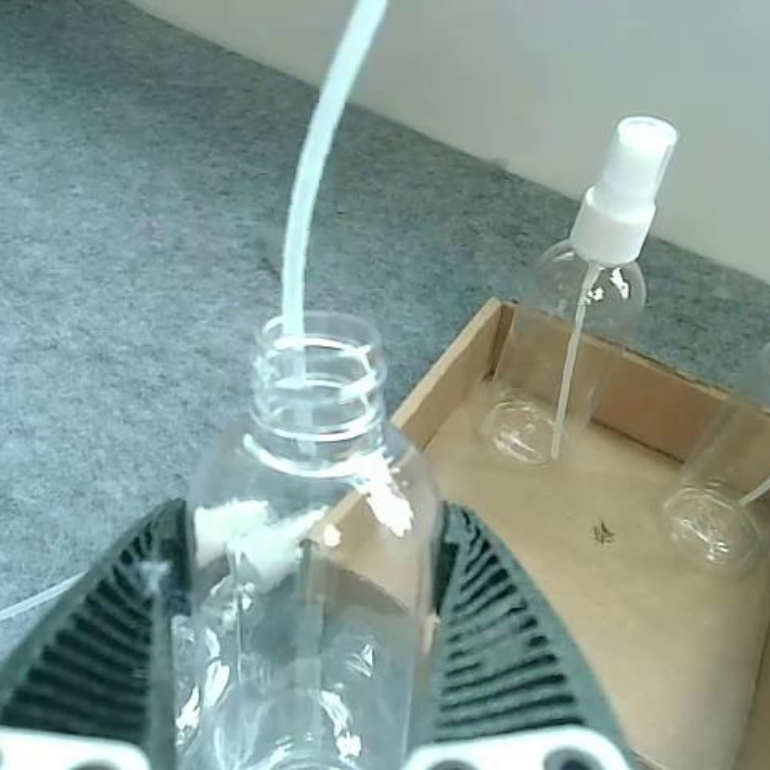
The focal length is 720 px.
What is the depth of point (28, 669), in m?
0.08
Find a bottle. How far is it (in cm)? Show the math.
Location: (584, 287)
Edges: (533, 268), (640, 310)
Span in the image = √((640 − 533)² + (310 − 268)²) = 115 px
Physical span ≈ 3.9 cm
Distance from the camera = focal length × physical span / span in the image = 720 × 3.9 / 115 = 24.4 cm
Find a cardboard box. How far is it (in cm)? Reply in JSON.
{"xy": [709, 664], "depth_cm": 24.8}
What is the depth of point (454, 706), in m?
0.09
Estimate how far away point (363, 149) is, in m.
0.48
